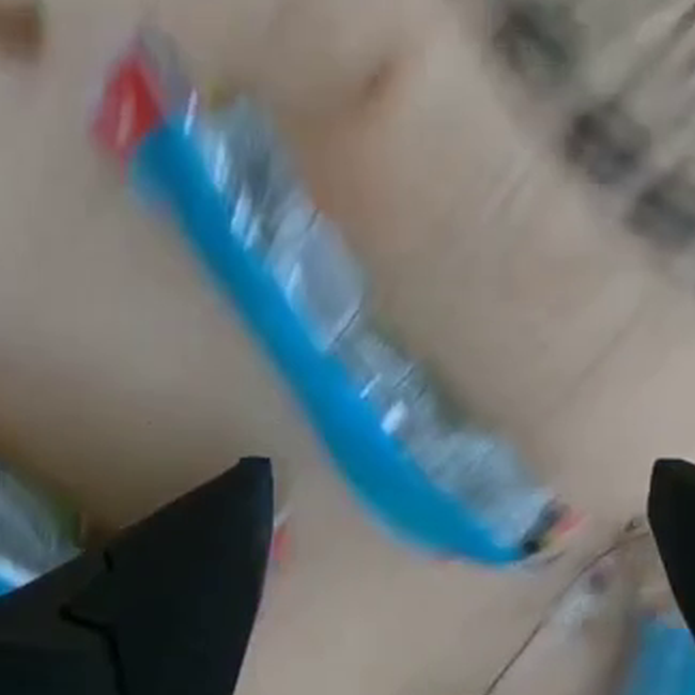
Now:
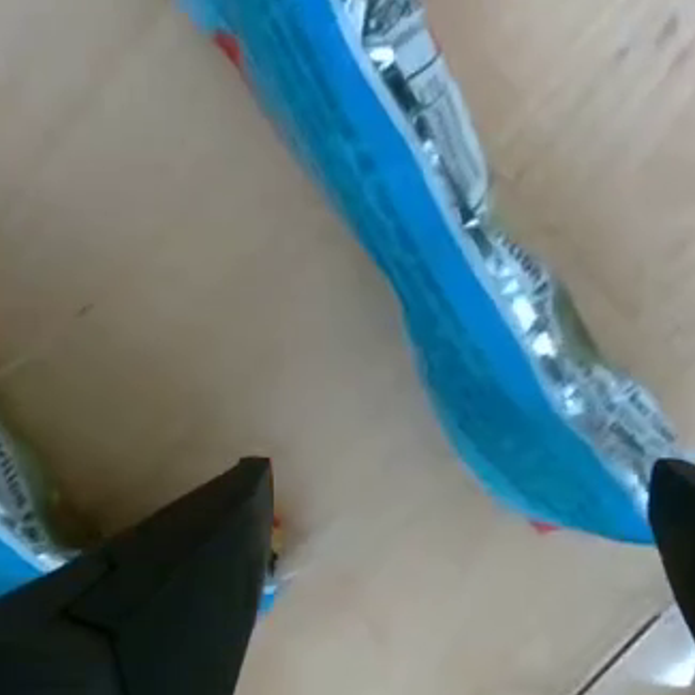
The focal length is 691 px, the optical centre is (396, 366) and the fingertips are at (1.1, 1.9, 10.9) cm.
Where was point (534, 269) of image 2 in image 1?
[406, 357]
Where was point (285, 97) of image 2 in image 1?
[204, 250]
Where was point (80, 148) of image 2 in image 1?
[57, 296]
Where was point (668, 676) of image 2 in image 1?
[556, 680]
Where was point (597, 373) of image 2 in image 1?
[458, 434]
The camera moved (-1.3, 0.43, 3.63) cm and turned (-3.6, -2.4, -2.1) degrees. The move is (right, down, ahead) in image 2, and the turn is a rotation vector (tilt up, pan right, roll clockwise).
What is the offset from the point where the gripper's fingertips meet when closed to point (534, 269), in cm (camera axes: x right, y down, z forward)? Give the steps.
Match in image 1: (406, 357)
Lens distortion: small
Corrected for the turn = (406, 357) rotated by (3.6, 2.4, 2.1) degrees = (436, 314)
Disparity in x = 436 - 534 = -98 px
Pixels from centre = 436 - 396 = 40 px
Depth = (focal length × move right - pixels from centre × move ahead) / disparity = (691 × (-1.3) - 40 × 3.63) / (-98) = (-898.3 - 145.2) / (-98) = -1043.5 / (-98) = 10.6 cm
Right of the camera = (x - centre x) × depth / focal length = (534 - 396) × 10.6 / 691 = 2.1 cm
Down from the camera = (y - centre y) × depth / focal length = (269 - 366) × 10.6 / 691 = -1.5 cm
Offset = (right, down, depth) - fingertips = (2.1, -1.5, 10.6) - (1.1, 1.9, 10.9) = (1.0, -3.4, -0.3) cm
Between the fingers? no
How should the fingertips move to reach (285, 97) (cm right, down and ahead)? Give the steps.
Match in image 1: (204, 250)
Lens distortion: small
Corrected for the turn = (204, 250) rotated by (3.6, 2.4, 2.1) degrees = (238, 200)
Disparity in y = 200 - 97 = 103 px
Pixels from centre = 200 - 366 = -166 px
Depth = (focal length × move down - pixels from centre × move ahead) / disparity = (691 × 0.43 - (-166) × 3.63) / 103 = (297.13 - (-602.58)) / 103 = 899.71 / 103 = 8.7 cm
Right of the camera = (x - centre x) × depth / focal length = (285 - 396) × 8.7 / 691 = -1.4 cm
Down from the camera = (y - centre y) × depth / focal length = (97 - 366) × 8.7 / 691 = -3.4 cm
Offset = (right, down, depth) - fingertips = (-1.4, -3.4, 8.7) - (1.1, 1.9, 10.9) = (-2.5, -5.3, -2.2) cm
Between the fingers? no
